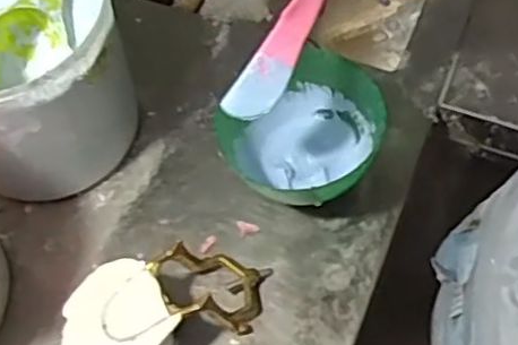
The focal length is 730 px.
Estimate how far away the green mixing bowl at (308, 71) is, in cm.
55.6
